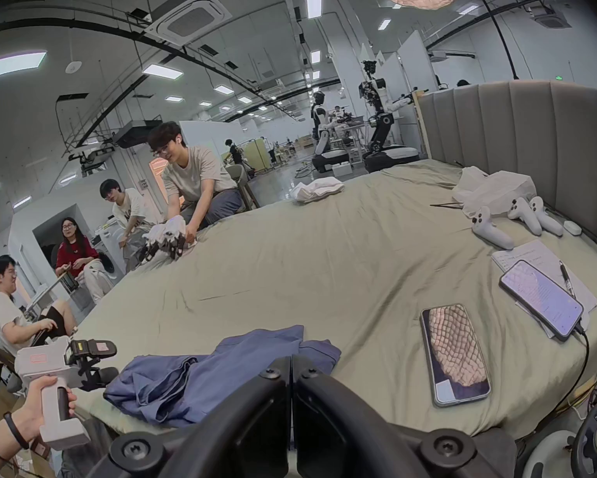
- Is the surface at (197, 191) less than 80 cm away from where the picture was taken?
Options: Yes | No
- No
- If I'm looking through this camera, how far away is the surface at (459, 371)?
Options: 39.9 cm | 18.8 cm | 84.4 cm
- 18.8 cm
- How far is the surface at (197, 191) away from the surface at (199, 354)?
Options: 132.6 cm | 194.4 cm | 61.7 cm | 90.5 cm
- 132.6 cm
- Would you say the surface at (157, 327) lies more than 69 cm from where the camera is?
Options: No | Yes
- No
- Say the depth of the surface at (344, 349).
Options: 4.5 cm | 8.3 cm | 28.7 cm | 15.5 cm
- 28.7 cm
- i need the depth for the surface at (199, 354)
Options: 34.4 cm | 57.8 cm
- 34.4 cm
